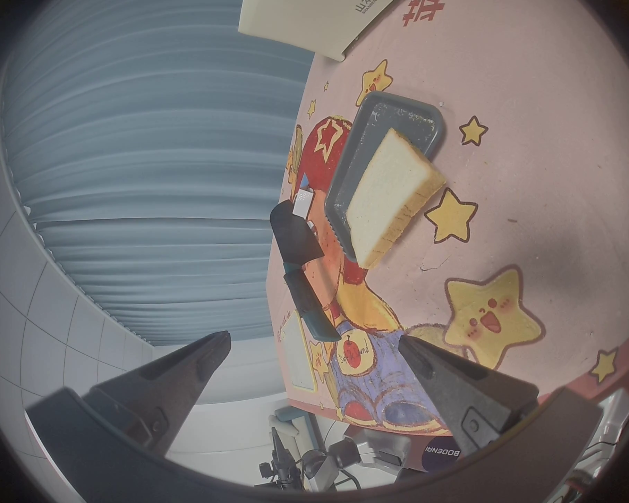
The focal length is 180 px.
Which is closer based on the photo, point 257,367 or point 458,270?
point 458,270

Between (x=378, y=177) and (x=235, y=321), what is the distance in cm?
283.6

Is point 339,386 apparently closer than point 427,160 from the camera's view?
No

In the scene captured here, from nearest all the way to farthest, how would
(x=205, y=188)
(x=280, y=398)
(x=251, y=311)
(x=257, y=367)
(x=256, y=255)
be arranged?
(x=205, y=188), (x=256, y=255), (x=251, y=311), (x=280, y=398), (x=257, y=367)

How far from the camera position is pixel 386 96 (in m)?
0.12

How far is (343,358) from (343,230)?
0.18 metres

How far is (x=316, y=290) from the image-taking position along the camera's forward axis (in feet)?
1.01

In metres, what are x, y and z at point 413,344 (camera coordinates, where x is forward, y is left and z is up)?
(0.081, -0.051, -0.049)

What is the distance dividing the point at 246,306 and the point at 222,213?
4.891 ft

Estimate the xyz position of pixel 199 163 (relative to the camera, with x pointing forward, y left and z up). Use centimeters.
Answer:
(81.0, 62.0, 47.3)

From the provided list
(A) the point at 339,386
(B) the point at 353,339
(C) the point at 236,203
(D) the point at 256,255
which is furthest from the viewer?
(D) the point at 256,255

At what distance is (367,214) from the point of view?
0.462 ft

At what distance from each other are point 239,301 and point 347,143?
2184 mm

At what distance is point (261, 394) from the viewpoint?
2.78 metres

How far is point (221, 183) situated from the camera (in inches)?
36.24

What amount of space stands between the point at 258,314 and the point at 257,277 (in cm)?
98.4

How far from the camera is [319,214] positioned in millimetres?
285

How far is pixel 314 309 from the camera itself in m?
0.20

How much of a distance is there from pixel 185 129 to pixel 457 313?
1.08 metres

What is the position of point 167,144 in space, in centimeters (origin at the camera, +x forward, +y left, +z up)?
(65.2, 72.9, 52.4)

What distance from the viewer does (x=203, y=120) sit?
2.098 feet

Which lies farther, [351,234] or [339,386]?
[339,386]

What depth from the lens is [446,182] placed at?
10.0 cm
